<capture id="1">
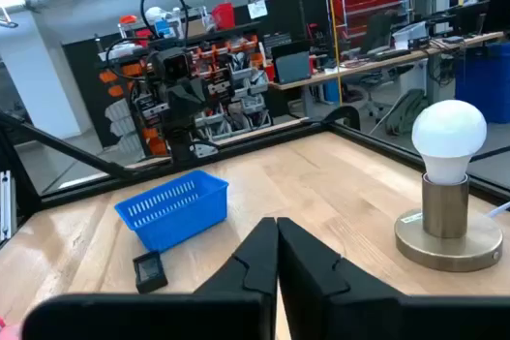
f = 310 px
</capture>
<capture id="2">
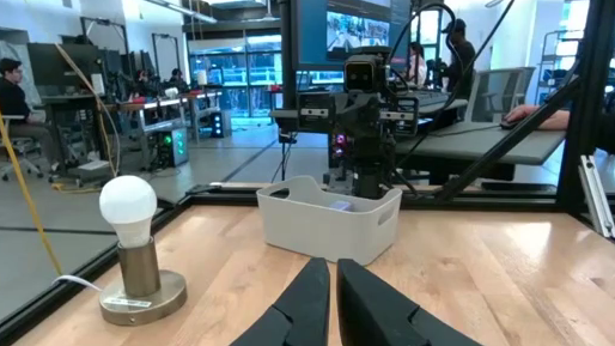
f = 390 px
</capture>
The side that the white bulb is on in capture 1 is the right.
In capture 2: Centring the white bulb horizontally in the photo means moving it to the right.
